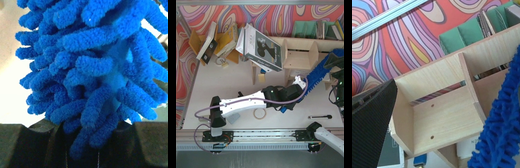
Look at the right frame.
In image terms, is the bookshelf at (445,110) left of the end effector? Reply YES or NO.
YES.
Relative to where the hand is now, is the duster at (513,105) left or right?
right
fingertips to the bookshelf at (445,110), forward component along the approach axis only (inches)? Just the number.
5
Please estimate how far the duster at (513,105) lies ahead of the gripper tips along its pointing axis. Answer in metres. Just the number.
0.07
